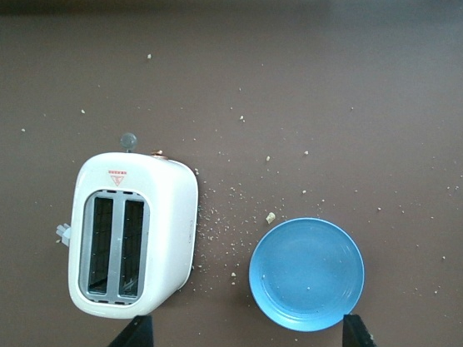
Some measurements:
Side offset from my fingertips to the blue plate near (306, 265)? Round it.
right 3 inches
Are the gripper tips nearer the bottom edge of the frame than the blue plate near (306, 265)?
yes
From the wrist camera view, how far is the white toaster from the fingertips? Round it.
approx. 13 inches
